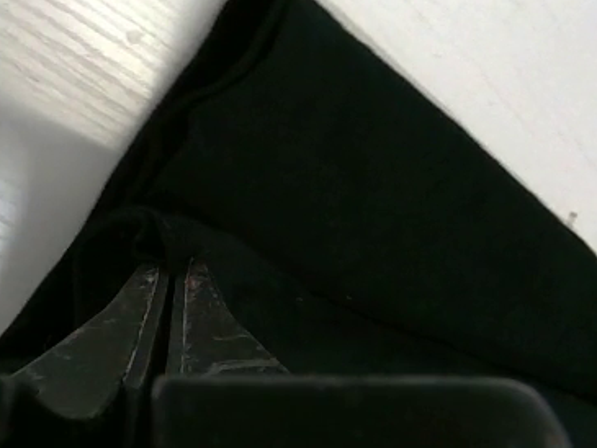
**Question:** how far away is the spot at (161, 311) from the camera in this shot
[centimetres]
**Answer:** about 10.7 cm

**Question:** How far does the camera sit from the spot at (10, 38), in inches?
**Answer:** about 5.9 in

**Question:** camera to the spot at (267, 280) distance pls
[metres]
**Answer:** about 0.219 m

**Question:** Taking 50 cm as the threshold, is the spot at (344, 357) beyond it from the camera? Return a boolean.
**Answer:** false

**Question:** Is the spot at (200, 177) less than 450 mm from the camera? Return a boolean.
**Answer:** true

